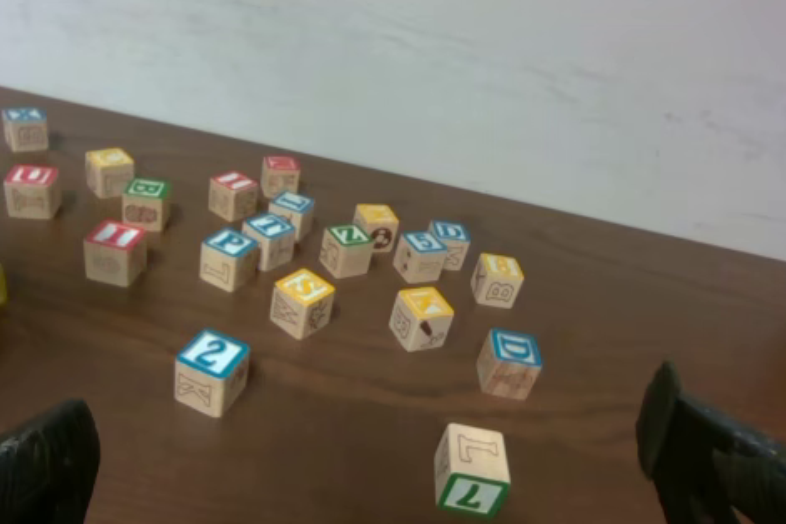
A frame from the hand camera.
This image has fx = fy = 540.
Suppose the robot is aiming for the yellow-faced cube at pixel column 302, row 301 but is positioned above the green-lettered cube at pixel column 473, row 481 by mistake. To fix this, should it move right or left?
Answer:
Left.
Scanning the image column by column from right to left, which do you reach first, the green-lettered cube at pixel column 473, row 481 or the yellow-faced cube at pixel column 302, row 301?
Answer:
The green-lettered cube.
